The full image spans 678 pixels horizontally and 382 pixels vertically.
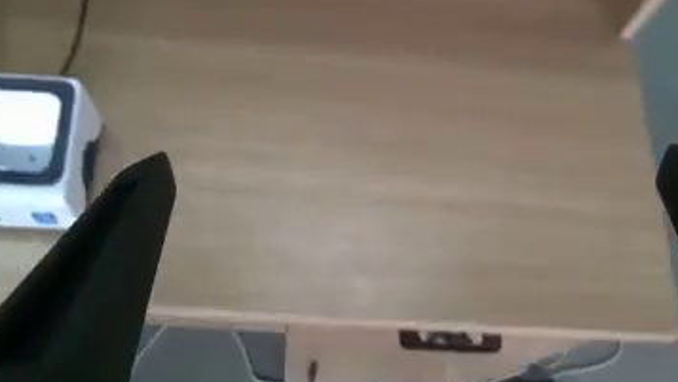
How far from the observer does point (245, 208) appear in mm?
544

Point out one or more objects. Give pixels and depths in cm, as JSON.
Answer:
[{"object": "scanner", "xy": [19, 149], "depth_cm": 48.3}]

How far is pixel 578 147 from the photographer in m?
0.598

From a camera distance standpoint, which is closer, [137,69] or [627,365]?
[137,69]

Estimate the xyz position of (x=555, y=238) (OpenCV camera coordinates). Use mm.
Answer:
(199, 44, 558)

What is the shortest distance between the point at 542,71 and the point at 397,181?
20.4cm

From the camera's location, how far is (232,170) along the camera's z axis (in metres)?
0.558

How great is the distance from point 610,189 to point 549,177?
0.061 metres

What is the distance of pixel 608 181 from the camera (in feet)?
1.923

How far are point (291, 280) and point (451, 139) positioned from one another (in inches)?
8.05

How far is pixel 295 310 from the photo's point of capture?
51.3 cm

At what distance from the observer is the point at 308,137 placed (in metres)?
0.577

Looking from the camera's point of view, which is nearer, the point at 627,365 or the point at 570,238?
the point at 570,238

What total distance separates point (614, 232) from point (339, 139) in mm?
272

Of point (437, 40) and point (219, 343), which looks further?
point (219, 343)

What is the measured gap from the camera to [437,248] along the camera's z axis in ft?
1.792

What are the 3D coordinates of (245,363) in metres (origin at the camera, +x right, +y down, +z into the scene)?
(-0.174, 0.324, 1.157)

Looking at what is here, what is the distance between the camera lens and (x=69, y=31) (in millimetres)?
590
